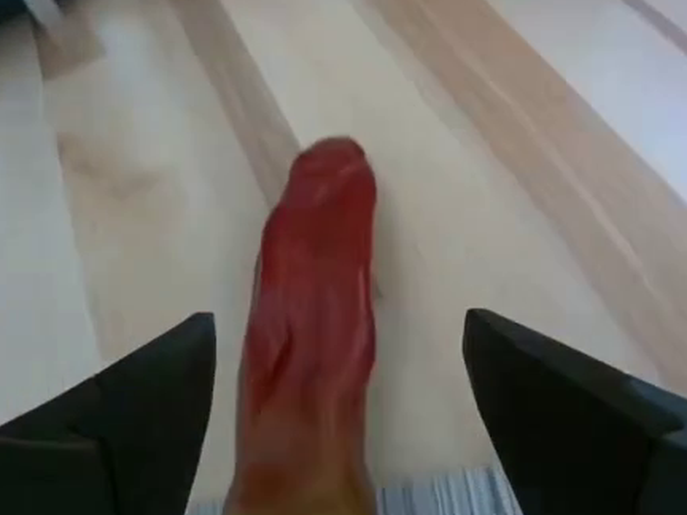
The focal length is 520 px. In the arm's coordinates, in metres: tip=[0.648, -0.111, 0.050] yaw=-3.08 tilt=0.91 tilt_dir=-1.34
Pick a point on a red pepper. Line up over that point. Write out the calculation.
Red pepper: pixel (302, 485)
Where the gripper would land: (350, 364)
Gap right in the image ~ -0.013 m
Gap up in the image ~ -0.026 m
Image right, in the arm's axes = (cos(yaw), sin(yaw)) = (cos(-3.08), sin(-3.08)) = (-0.998, -0.062)
Image up, in the arm's axes = (-sin(yaw), cos(yaw)) = (0.062, -0.998)
Move = gap right * image right + gap up * image up = -0.013 * (-0.998, -0.062) + (-0.026) * (0.062, -0.998) = (0.011, 0.027) m
Goal = tip + move = (0.648, -0.111) + (0.011, 0.027) = (0.659, -0.084) m
Distance to move = sqrt(0.011**2 + 0.027**2) = 0.029 m
Already lined up (within 0.02 m)? 0.029 >= 0.02, so no
